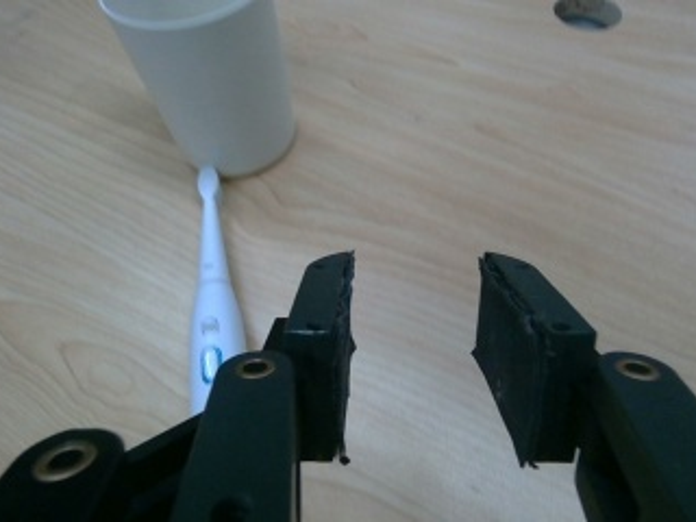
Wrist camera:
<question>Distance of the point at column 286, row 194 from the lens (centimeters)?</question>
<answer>~27.0cm</answer>
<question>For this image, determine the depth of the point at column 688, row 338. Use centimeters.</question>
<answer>~20.5cm</answer>
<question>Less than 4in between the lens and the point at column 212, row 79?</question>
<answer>no</answer>
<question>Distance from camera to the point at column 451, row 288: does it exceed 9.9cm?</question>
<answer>yes</answer>
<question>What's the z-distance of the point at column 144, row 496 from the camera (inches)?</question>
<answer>~2.4in</answer>
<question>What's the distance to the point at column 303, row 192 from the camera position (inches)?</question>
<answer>~10.6in</answer>
